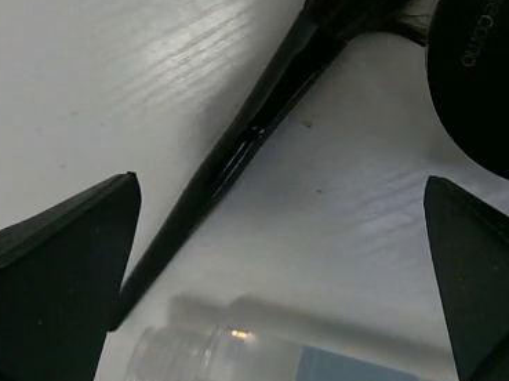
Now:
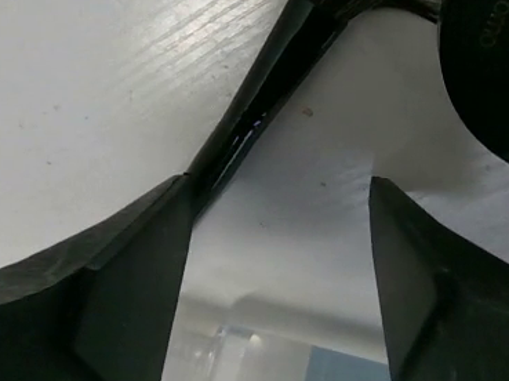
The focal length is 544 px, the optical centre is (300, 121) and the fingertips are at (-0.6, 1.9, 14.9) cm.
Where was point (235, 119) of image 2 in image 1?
[241, 128]
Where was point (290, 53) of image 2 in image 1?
[292, 70]
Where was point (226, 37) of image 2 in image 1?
[237, 54]
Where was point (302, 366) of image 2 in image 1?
[294, 362]
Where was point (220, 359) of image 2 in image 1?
[216, 356]
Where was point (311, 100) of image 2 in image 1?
[310, 113]
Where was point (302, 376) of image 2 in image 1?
[294, 371]
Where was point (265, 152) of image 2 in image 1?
[265, 161]
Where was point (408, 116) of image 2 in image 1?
[399, 129]
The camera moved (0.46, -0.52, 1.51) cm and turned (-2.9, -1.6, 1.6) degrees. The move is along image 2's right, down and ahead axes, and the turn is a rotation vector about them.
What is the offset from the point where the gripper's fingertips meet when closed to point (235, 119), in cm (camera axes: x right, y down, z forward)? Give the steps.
Match in image 1: (241, 128)
Lens distortion: small
Without the rotation = (241, 128) rotated by (2.9, 1.6, -1.6) degrees = (256, 102)
Disparity in x = 256 - 235 = 21 px
Pixels from centre = 256 - 300 = -44 px
Depth = (focal length * move right - pixels from centre * move ahead) / disparity = (544 * 0.46 - (-44) * 1.51) / 21 = (250.24 - (-66.44)) / 21 = 316.68 / 21 = 15.1 cm
Right of the camera = (x - centre x) * depth / focal length = (235 - 300) * 15.1 / 544 = -1.8 cm
Down from the camera = (y - centre y) * depth / focal length = (119 - 121) * 15.1 / 544 = -0.1 cm
From the fingertips = (right, down, depth) - fingertips = (-1.8, -0.1, 15.1) - (-0.6, 1.9, 14.9) = (-1.2, -2.0, 0.2) cm
Is that point where the fingertips would close? no
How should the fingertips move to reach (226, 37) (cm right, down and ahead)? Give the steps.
Match in image 1: (237, 54)
Lens distortion: small
Without the rotation = (237, 54) rotated by (2.9, 1.6, -1.6) degrees = (250, 28)
Disparity in x = 250 - 226 = 24 px
Pixels from centre = 250 - 300 = -50 px
Depth = (focal length * move right - pixels from centre * move ahead) / disparity = (544 * 0.46 - (-50) * 1.51) / 24 = (250.24 - (-75.5)) / 24 = 325.74 / 24 = 13.6 cm
Right of the camera = (x - centre x) * depth / focal length = (226 - 300) * 13.6 / 544 = -1.8 cm
Down from the camera = (y - centre y) * depth / focal length = (37 - 121) * 13.6 / 544 = -2.1 cm
From the fingertips = (right, down, depth) - fingertips = (-1.8, -2.1, 13.6) - (-0.6, 1.9, 14.9) = (-1.2, -4.0, -1.3) cm
Is that point where the fingertips would close? no
